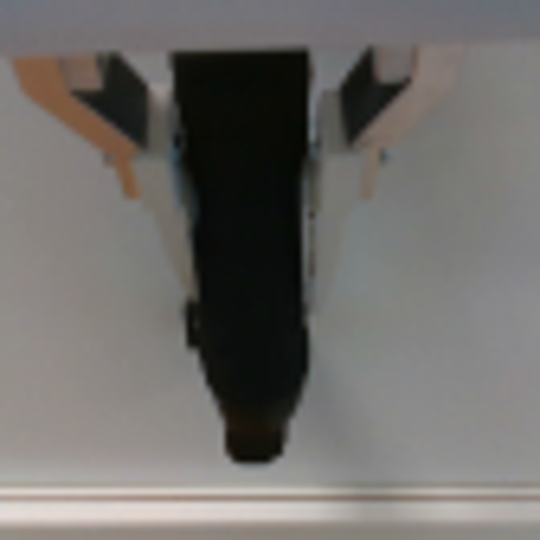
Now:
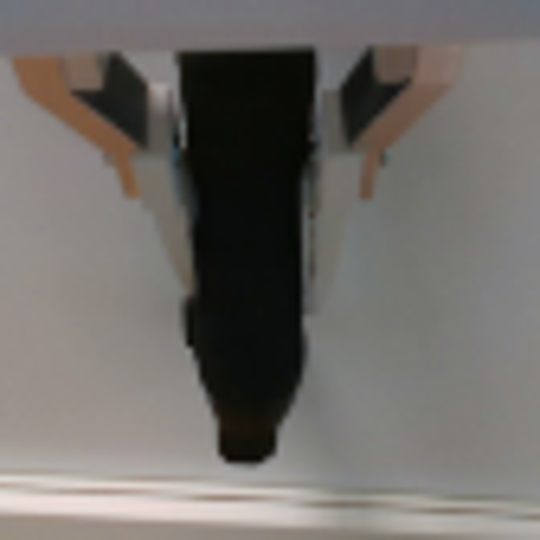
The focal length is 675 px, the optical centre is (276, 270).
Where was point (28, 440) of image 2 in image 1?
out of view
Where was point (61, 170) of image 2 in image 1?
out of view
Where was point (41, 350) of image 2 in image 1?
out of view
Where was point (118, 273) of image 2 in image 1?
out of view
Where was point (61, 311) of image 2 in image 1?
out of view
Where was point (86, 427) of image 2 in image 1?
out of view
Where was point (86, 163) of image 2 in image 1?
out of view
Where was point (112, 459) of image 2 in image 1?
out of view
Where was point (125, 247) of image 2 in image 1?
out of view
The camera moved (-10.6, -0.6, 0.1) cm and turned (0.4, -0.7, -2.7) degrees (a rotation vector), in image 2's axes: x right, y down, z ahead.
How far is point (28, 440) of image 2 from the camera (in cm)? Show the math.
Match in image 1: out of view, so can't triangulate
Depth by eye ≈ 50.6 cm
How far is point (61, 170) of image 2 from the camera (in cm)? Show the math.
Match in image 1: out of view, so can't triangulate
Depth by eye ≈ 38.7 cm
